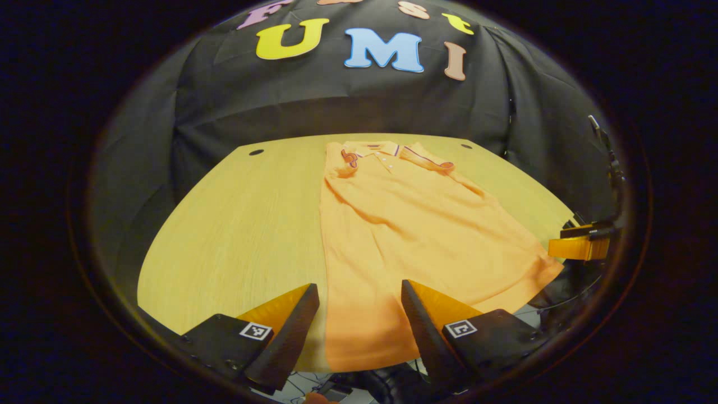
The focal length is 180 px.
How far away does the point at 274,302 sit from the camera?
10.1cm

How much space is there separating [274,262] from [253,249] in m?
0.05

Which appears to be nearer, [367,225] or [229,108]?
[367,225]

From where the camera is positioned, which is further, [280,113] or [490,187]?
[280,113]

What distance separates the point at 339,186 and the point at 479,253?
29.2 centimetres

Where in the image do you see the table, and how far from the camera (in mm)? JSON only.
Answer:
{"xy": [235, 224], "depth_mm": 272}

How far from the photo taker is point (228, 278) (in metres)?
0.18

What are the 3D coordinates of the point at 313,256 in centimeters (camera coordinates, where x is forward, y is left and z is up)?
(23.2, 6.2, -7.7)

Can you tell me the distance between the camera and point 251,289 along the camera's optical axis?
0.18m

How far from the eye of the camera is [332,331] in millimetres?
142

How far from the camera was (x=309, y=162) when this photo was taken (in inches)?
19.04

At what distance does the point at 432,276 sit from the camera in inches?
7.79

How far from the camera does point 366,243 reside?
24.5cm

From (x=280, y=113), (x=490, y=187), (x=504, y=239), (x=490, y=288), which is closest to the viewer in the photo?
(x=490, y=288)

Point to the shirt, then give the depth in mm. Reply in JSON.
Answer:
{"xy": [414, 236], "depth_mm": 251}

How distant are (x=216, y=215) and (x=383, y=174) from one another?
15.42 inches

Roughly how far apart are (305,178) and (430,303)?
1.269ft

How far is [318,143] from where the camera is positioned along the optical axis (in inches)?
24.54

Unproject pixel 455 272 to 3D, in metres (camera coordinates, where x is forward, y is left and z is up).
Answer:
(0.200, -0.129, -0.100)
